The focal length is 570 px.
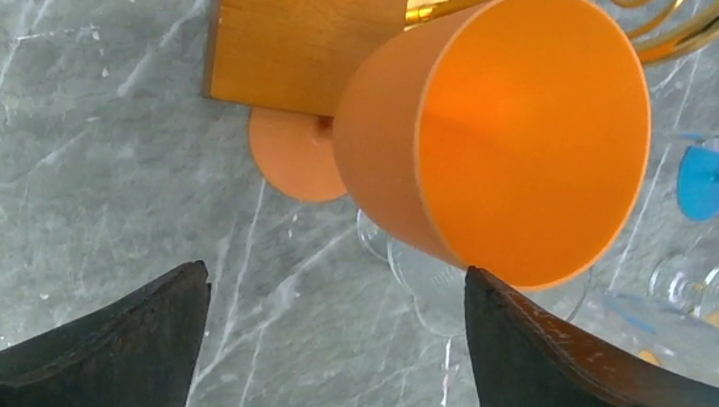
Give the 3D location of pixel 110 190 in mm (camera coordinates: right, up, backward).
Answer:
(-115, 6, -260)

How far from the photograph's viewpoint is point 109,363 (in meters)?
0.089

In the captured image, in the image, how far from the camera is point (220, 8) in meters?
0.256

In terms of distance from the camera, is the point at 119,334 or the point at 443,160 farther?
the point at 443,160

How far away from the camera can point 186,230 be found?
0.915 ft

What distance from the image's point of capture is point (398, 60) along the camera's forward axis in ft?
0.557

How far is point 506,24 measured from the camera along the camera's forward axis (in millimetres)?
180

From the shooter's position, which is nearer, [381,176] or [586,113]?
[381,176]

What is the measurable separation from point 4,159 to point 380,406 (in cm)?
24.8

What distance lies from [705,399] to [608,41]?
133mm

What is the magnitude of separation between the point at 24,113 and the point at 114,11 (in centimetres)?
5.9

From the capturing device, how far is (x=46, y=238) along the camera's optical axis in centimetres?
25.1

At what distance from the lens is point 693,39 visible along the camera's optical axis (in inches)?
6.77

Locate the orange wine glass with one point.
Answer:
(497,135)

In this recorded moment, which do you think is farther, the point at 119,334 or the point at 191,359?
the point at 191,359

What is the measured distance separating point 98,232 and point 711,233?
476 millimetres

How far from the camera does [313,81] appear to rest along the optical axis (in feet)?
0.919

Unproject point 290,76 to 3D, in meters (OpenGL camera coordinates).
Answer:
(-0.034, 0.061, -0.275)
